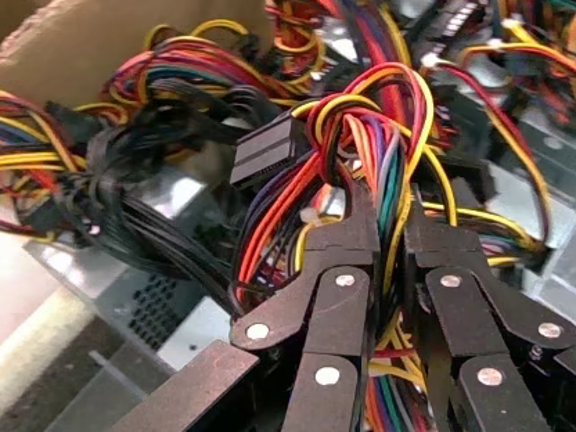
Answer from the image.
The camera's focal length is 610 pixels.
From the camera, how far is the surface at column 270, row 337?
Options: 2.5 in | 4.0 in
4.0 in
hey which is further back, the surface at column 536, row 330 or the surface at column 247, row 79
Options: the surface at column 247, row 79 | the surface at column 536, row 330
the surface at column 247, row 79
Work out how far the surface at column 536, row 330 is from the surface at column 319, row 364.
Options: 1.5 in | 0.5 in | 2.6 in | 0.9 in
1.5 in
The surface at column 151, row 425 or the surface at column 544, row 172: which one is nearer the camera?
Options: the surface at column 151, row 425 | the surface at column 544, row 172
the surface at column 151, row 425
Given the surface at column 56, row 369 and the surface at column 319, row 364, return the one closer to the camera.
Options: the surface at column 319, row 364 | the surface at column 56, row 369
the surface at column 319, row 364
